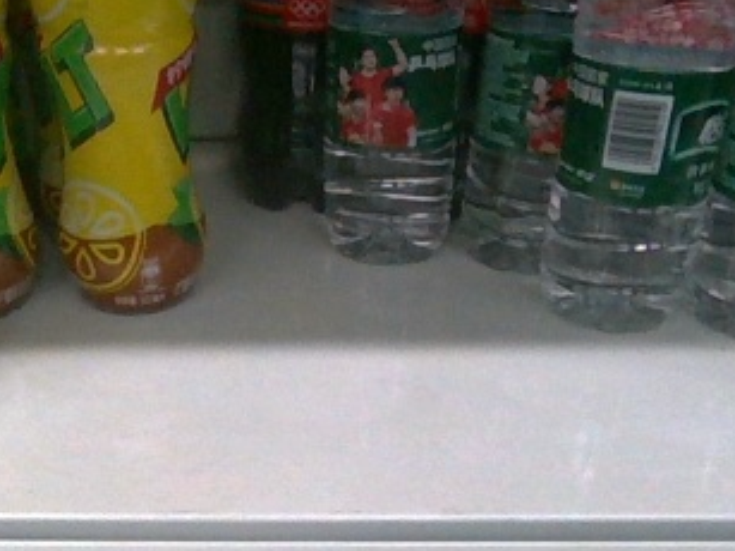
the surface at (537, 437) or the surface at (262, 257) farther away = surface at (262, 257)
Distance (the surface at (254, 475), the surface at (448, 214)) (mm) = 211
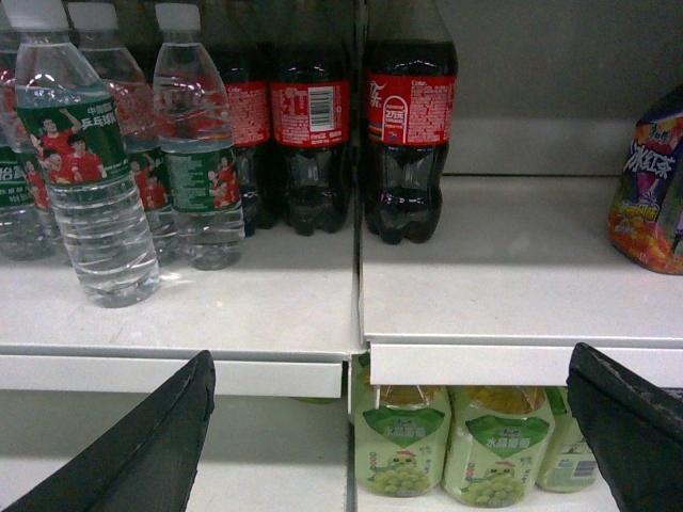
the surface at (178, 441) or the surface at (72, 296) farther away = surface at (72, 296)
Distance (the surface at (108, 229), the surface at (245, 193)) (mm) = 151
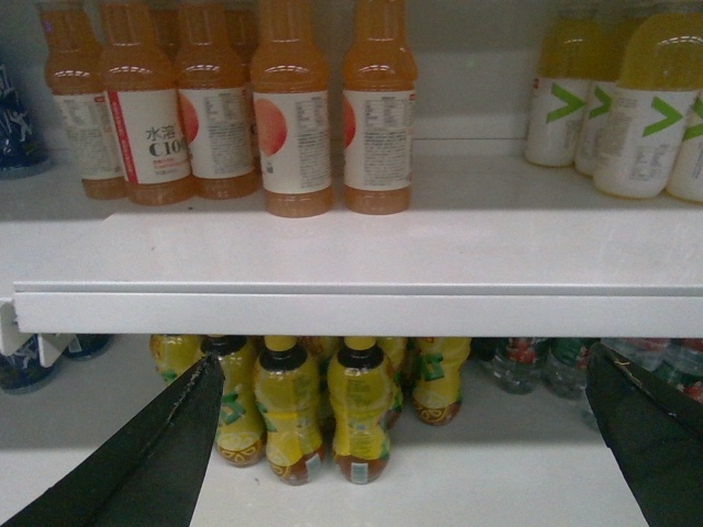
the surface at (346, 377) or the surface at (450, 441) farther away = surface at (450, 441)
Distance (the surface at (167, 195), the surface at (346, 377)) (mm) = 246
